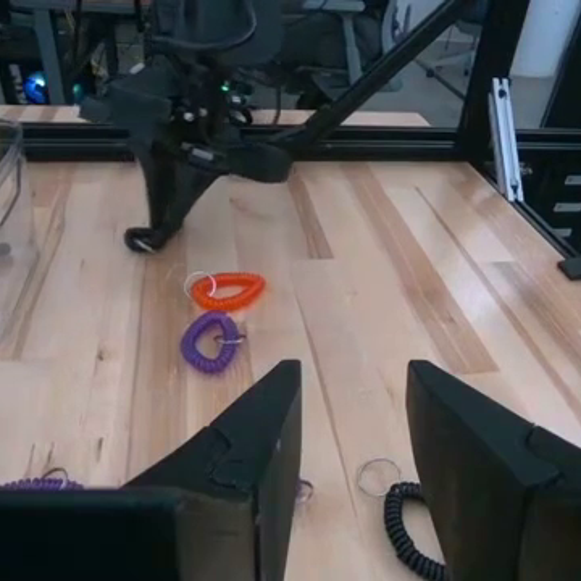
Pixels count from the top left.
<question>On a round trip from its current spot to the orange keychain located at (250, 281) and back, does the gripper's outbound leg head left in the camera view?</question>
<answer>yes</answer>
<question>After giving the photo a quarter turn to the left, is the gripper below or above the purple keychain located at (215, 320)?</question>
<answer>above</answer>
